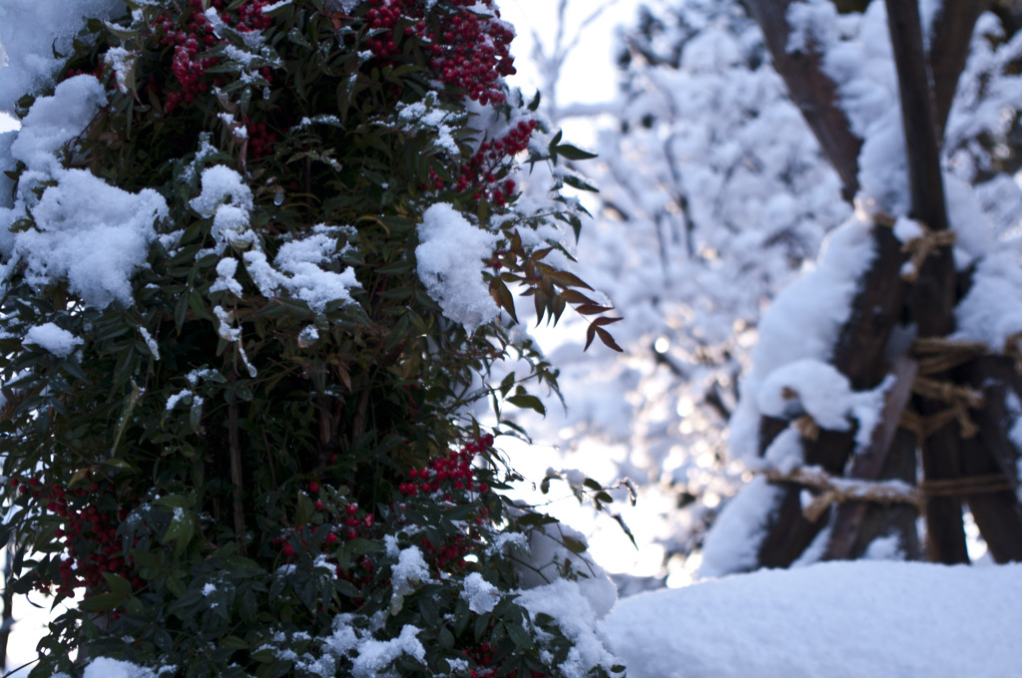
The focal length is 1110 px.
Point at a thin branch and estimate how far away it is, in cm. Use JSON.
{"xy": [236, 472], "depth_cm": 165.9}
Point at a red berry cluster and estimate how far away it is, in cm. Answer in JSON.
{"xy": [83, 534], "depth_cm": 165.3}
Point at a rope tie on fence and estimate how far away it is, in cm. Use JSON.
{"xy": [881, 490], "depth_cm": 298.7}
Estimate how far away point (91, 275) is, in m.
1.554
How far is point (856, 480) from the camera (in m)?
3.011
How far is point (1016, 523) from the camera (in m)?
3.013
